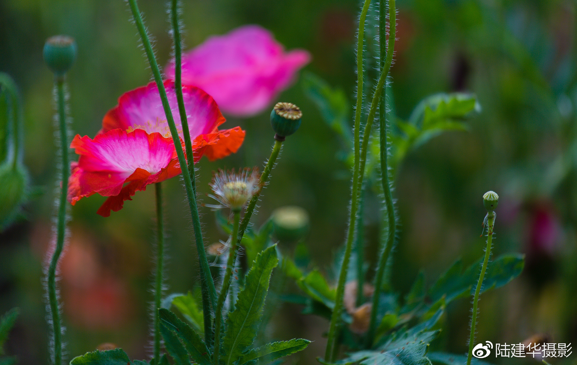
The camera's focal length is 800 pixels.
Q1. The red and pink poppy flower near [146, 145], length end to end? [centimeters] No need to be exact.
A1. 6cm

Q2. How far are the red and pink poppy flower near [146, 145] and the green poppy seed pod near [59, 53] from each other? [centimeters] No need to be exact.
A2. 5cm

